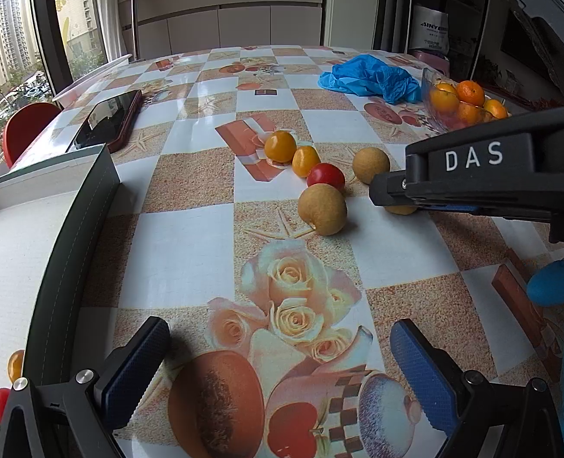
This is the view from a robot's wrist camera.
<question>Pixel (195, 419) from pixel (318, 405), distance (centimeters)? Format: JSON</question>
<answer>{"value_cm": 5.1}</answer>
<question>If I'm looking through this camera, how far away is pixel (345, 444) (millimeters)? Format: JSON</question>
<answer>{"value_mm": 79}</answer>
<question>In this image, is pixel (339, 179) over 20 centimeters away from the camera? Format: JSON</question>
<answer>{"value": false}</answer>
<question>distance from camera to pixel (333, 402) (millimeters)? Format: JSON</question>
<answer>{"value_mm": 91}</answer>
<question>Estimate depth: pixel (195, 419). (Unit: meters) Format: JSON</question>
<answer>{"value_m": 0.084}</answer>
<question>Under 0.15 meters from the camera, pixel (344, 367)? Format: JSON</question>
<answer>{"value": true}</answer>
